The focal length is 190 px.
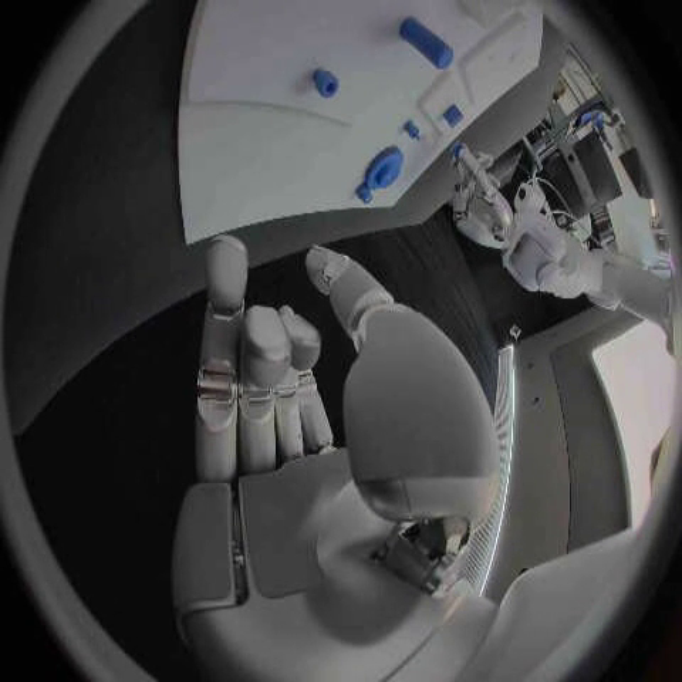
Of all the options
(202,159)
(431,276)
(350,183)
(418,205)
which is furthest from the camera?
(431,276)

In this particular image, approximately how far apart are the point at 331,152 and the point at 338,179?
0.047 meters

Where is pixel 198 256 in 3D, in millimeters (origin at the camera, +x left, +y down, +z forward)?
(152, -75, 172)

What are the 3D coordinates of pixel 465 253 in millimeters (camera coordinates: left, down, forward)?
(-1726, -927, 2107)

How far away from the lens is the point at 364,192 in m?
0.239

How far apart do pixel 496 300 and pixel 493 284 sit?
189mm

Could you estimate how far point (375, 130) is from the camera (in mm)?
155

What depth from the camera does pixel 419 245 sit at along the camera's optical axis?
1.526m

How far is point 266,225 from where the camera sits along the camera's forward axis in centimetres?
21.2

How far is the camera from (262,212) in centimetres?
17.9

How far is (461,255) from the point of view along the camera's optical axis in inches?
80.97

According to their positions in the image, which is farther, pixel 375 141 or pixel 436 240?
pixel 436 240

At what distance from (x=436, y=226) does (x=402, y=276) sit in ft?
3.405

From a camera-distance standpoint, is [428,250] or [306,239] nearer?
[306,239]

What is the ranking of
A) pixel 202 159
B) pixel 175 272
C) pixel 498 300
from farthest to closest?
pixel 498 300 > pixel 175 272 > pixel 202 159

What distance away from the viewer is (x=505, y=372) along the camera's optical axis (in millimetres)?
1999

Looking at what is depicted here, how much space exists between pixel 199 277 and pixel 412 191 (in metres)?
0.446

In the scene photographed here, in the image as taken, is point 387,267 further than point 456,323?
No

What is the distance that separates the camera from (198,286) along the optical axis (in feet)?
0.680

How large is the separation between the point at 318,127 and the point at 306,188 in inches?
2.63

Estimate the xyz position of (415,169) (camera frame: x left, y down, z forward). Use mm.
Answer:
(-144, -246, 275)

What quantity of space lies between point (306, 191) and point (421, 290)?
1.408m

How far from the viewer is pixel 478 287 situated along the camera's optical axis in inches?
85.40
